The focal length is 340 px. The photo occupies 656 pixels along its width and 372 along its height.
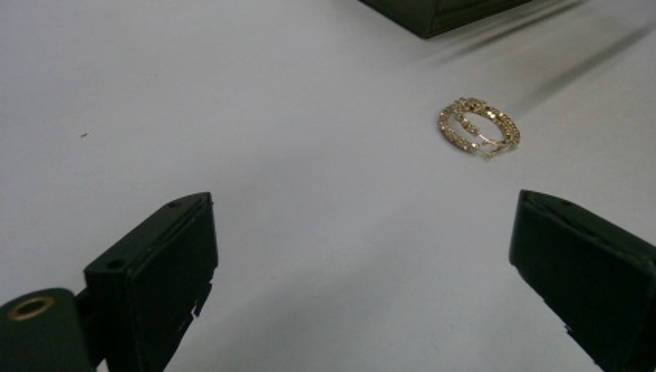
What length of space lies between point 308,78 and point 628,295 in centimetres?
20.4

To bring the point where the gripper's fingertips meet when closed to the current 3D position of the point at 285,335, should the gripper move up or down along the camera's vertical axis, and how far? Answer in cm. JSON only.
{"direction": "down", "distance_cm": 4.8}

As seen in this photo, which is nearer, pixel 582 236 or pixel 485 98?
pixel 582 236

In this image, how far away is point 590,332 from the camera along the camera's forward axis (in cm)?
6.9

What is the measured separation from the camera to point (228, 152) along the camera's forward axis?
181mm

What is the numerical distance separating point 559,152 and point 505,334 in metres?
0.125

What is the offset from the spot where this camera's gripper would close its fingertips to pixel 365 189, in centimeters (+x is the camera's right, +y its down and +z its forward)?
(1.0, -0.6, 5.8)

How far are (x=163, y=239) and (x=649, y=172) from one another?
25.5cm

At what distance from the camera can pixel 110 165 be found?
0.557 ft

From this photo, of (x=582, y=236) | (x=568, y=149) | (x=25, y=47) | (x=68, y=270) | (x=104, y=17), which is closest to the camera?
(x=582, y=236)

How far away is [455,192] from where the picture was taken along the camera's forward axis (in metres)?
0.174

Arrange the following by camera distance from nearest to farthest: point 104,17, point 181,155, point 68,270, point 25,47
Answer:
point 68,270 → point 181,155 → point 25,47 → point 104,17

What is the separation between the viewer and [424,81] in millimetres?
237

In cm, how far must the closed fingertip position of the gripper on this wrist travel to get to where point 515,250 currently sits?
4.8

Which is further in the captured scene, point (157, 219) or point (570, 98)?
point (570, 98)

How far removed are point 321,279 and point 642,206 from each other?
6.96 inches

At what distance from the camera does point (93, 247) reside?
5.56 inches

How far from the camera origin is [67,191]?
158mm

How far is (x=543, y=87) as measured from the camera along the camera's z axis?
0.799ft

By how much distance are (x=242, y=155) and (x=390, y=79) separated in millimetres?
120

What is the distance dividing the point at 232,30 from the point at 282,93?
90 millimetres

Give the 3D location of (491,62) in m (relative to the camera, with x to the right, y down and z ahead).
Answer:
(0.127, -0.096, 0.260)

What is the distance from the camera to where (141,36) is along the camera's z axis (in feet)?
0.813

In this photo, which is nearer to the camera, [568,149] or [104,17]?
[568,149]

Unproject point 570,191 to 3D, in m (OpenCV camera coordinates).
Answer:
(0.131, 0.003, 0.181)

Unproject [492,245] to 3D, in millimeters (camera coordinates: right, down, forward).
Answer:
(77, 28, 156)

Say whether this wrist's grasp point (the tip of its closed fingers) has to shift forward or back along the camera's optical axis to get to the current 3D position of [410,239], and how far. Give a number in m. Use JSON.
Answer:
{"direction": "forward", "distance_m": 0.041}
